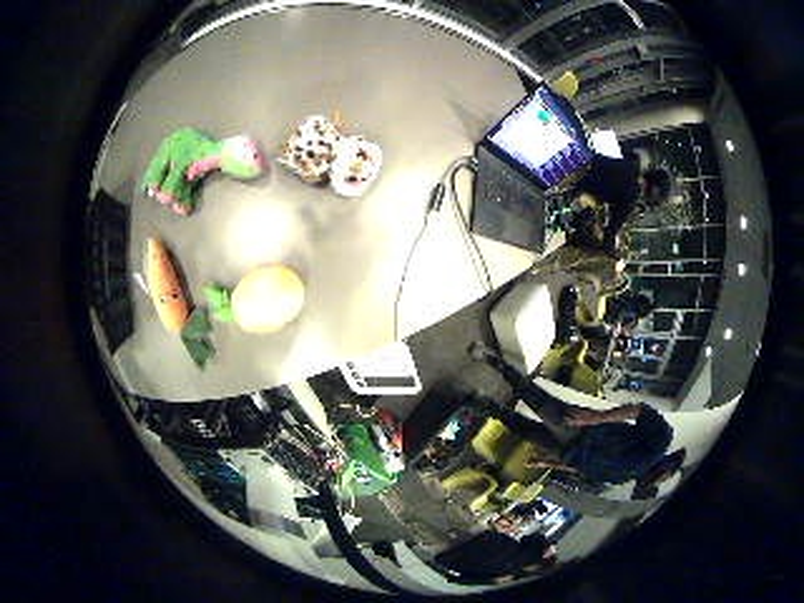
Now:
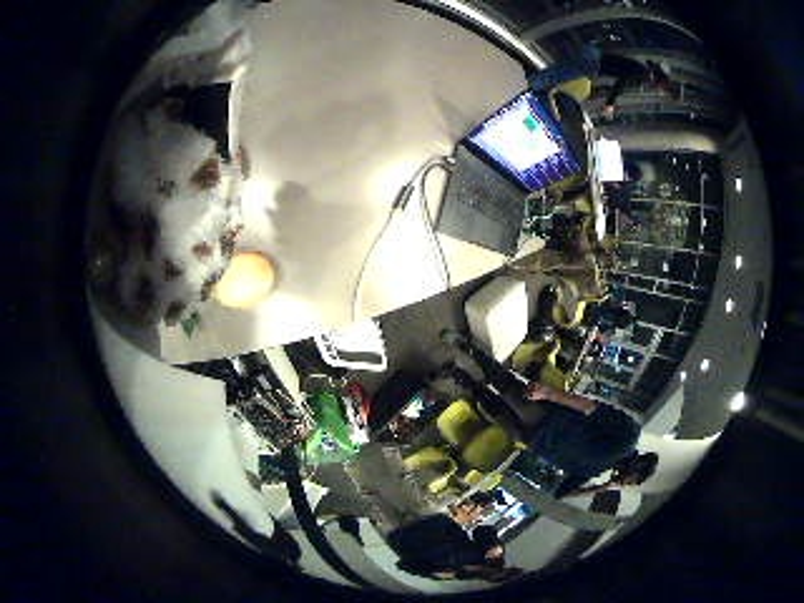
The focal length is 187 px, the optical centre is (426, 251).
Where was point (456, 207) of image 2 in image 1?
[485, 207]
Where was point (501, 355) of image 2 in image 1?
[532, 363]
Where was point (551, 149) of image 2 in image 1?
[564, 141]
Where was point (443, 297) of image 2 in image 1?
[468, 311]
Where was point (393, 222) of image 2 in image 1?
[429, 225]
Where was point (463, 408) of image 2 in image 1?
[498, 424]
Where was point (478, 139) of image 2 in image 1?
[497, 138]
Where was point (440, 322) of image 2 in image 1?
[467, 338]
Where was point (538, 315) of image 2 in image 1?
[561, 318]
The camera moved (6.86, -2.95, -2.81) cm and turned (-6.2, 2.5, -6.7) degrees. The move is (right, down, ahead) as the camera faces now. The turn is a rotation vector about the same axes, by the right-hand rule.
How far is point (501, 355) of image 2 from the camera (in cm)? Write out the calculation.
Same point in image 1: (532, 363)
Lens distortion: too large to triangulate
Estimated depth ≈ 137.0 cm
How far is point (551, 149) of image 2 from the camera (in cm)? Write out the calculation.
Same point in image 1: (564, 141)
Lens distortion: too large to triangulate
Estimated depth ≈ 42.5 cm
